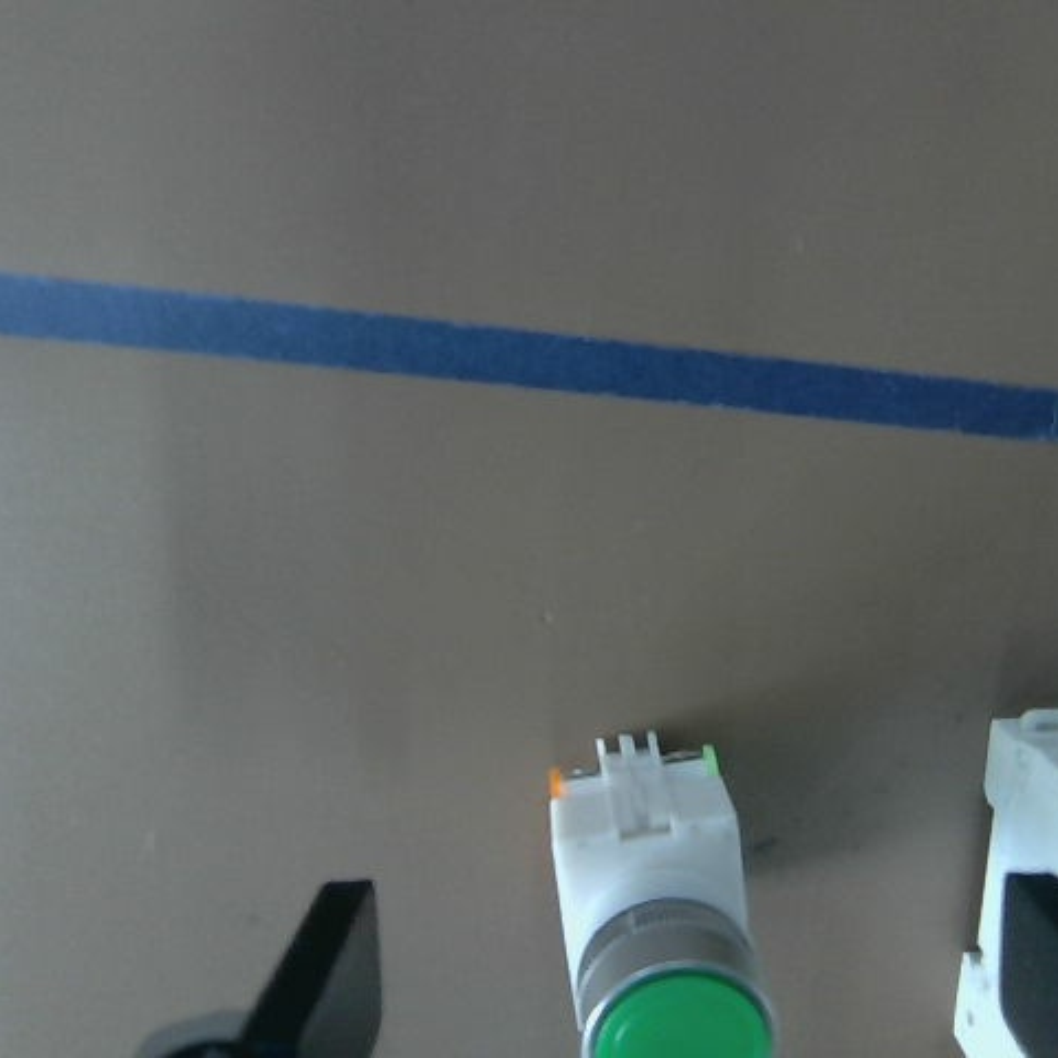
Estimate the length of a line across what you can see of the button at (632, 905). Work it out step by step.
Physical size ~ 2.9 cm
Edges: (561, 916), (746, 888)
Size in the image = sqrt((746 - 561)**2 + (916 - 888)**2) = 187 px
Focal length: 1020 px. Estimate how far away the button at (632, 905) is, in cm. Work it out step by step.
Depth = focal length * physical size / size in the image = 1020 * 2.9 / 187 = 15.8 cm
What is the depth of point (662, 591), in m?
0.186
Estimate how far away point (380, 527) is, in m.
0.178
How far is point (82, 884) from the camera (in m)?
0.190
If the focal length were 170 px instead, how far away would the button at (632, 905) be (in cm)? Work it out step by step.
Depth = focal length * physical size / size in the image = 170 * 2.9 / 187 = 2.6 cm
